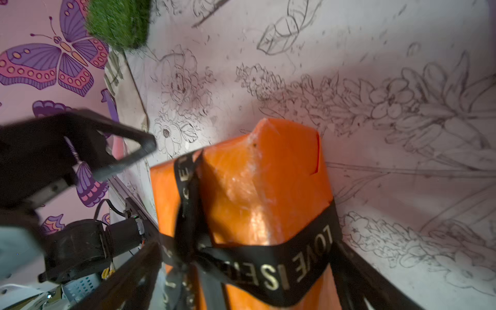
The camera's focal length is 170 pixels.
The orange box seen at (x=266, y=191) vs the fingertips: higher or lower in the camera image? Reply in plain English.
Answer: In the camera image, the orange box seen at (x=266, y=191) appears higher than the fingertips.
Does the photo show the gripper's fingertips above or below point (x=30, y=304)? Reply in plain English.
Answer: The gripper's fingertips appear above point (x=30, y=304) in the photo.
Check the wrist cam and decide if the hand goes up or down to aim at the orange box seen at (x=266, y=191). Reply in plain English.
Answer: The answer is up.
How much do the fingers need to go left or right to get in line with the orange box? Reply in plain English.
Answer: About 0.010 metres to the right, I think.
